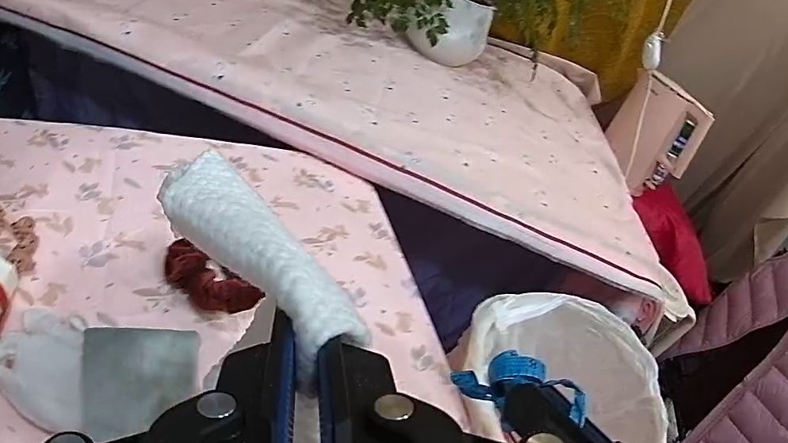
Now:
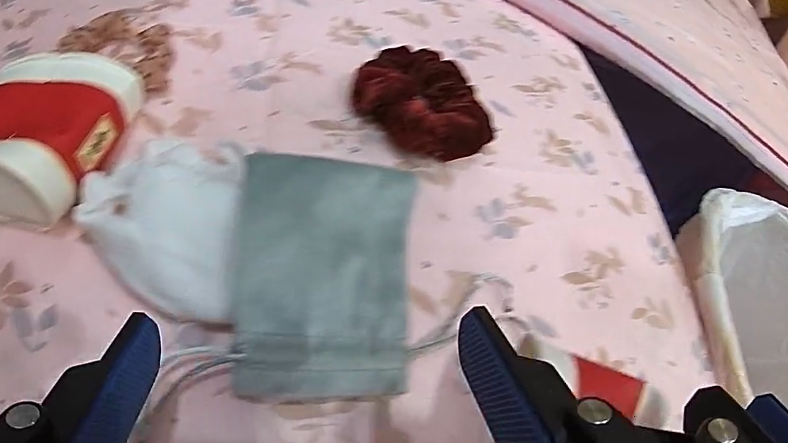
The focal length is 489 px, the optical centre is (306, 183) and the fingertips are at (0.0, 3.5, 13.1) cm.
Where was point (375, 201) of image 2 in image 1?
[168, 354]
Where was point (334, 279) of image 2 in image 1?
[141, 407]
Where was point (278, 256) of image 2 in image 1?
[105, 395]
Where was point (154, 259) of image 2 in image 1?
[33, 398]
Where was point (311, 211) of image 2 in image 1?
[123, 365]
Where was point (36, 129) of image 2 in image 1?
out of view
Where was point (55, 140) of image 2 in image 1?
out of view
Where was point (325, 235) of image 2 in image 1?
[133, 380]
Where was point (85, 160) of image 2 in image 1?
out of view
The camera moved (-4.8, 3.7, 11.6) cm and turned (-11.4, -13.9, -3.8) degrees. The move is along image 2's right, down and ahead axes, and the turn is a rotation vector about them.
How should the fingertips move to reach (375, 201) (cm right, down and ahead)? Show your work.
In image 1: (168, 354)
Lens distortion: too large to triangulate
Depth by eye ≈ 20.0 cm
Right of the camera = (x - centre x) · depth / focal length = (375 - 306) · 20.0 / 489 = 2.8 cm
Down from the camera = (y - centre y) · depth / focal length = (201 - 183) · 20.0 / 489 = 0.7 cm
From the fingertips = (right, down, depth) - fingertips = (2.8, 0.7, 20.0) - (0.0, 3.5, 13.1) = (2.8, -2.8, 6.9) cm
Between the fingers? no
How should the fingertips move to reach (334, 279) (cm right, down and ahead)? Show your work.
In image 1: (141, 407)
Lens distortion: too large to triangulate
Depth by eye ≈ 18.3 cm
Right of the camera = (x - centre x) · depth / focal length = (334 - 306) · 18.3 / 489 = 1.0 cm
Down from the camera = (y - centre y) · depth / focal length = (279 - 183) · 18.3 / 489 = 3.6 cm
From the fingertips = (right, down, depth) - fingertips = (1.0, 3.6, 18.3) - (0.0, 3.5, 13.1) = (1.0, 0.1, 5.2) cm
Between the fingers? no
